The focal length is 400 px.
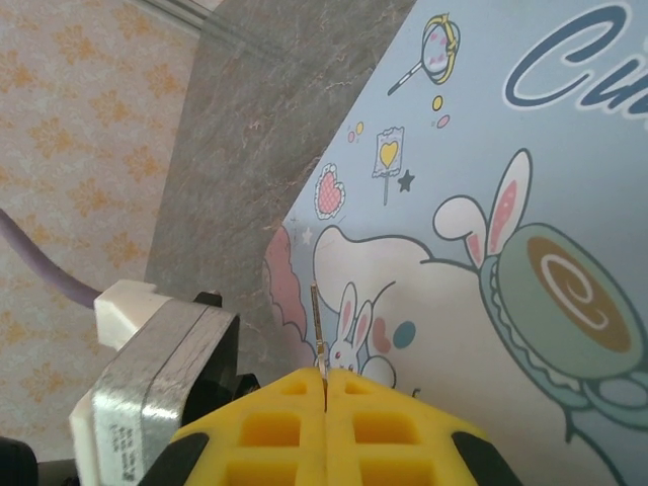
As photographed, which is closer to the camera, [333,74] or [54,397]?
[333,74]

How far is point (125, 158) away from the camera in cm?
62.5

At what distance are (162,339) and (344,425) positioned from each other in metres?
0.064

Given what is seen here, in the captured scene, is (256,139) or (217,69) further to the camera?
(217,69)

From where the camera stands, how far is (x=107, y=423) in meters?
0.101

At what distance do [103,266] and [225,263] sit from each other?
35.1 centimetres

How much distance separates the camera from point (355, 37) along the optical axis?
276 millimetres

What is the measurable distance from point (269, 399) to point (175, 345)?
1.75 inches

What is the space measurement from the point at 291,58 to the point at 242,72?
11.2cm

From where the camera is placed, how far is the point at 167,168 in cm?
66.4

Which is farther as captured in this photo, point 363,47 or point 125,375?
point 363,47

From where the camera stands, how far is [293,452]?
6.0cm

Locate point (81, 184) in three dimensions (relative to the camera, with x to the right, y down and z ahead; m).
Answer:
(-0.372, -0.083, 0.593)

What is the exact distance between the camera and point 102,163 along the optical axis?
60.7cm

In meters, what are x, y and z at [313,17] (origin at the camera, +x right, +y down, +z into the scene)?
(-0.012, -0.188, 0.332)

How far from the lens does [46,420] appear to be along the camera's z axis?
0.590m

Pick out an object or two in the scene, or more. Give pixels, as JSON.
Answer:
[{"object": "thin key", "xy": [316, 325]}]

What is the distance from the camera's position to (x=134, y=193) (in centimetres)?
63.7
